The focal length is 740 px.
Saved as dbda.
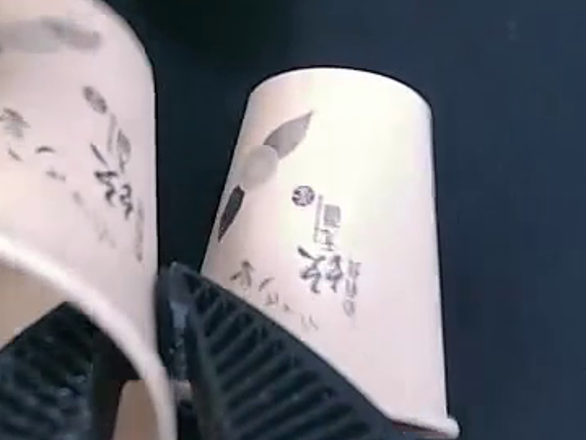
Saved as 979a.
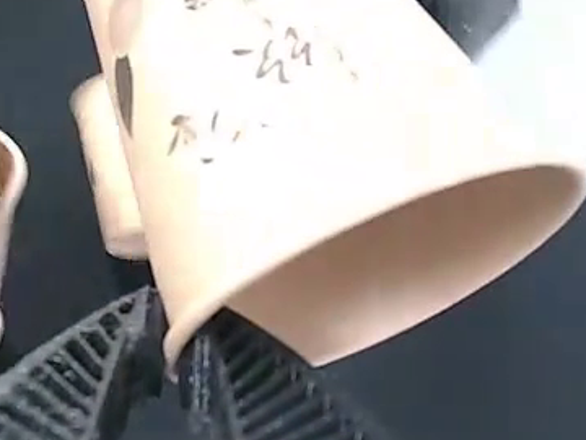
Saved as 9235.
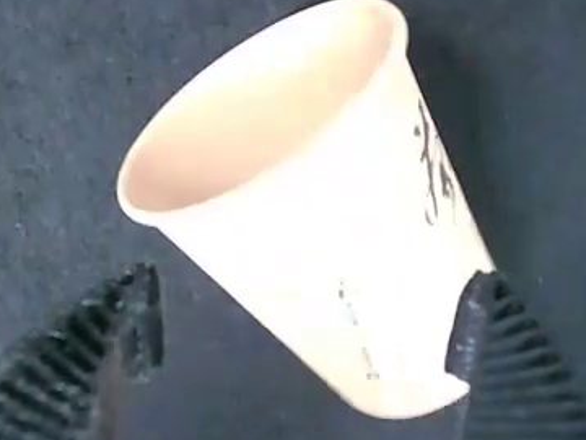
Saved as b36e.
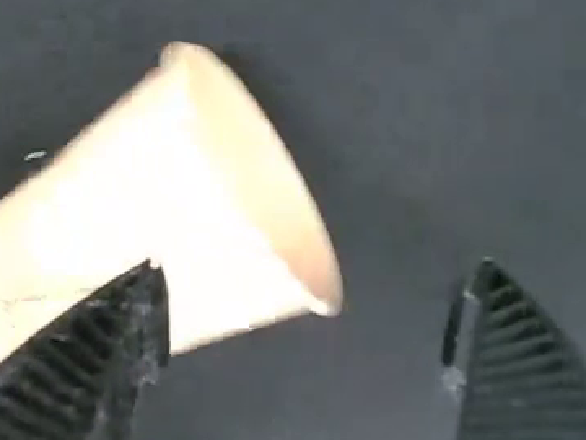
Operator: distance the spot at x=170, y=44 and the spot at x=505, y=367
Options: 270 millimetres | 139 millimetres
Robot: 139 millimetres
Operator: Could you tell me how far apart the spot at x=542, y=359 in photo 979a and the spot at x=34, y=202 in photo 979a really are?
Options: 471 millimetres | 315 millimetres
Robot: 315 millimetres
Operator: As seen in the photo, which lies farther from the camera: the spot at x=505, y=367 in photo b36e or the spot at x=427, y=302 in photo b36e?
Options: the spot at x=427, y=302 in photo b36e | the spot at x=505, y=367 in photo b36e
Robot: the spot at x=427, y=302 in photo b36e
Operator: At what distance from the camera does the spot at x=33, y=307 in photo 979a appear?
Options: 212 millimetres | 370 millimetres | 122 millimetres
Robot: 370 millimetres
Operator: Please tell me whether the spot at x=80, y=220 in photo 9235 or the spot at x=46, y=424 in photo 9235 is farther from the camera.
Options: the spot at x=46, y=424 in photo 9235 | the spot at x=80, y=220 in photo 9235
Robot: the spot at x=80, y=220 in photo 9235
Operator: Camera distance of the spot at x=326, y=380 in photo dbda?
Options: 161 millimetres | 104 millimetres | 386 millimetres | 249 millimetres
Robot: 104 millimetres
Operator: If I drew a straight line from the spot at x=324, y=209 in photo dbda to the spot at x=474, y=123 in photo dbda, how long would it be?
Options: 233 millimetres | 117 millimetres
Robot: 117 millimetres
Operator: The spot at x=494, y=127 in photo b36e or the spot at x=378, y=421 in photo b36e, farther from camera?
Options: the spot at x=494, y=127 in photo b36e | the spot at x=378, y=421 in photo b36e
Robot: the spot at x=378, y=421 in photo b36e
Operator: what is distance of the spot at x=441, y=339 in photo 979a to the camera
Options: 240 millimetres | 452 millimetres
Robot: 452 millimetres
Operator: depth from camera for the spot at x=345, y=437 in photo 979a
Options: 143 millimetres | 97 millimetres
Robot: 97 millimetres
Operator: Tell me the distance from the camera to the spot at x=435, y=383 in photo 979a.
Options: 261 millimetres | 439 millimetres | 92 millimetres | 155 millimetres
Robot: 439 millimetres
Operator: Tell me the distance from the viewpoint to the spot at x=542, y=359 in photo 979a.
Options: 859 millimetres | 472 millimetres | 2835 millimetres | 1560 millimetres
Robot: 472 millimetres
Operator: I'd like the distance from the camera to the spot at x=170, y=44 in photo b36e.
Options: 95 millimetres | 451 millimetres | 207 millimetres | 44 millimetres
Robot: 207 millimetres
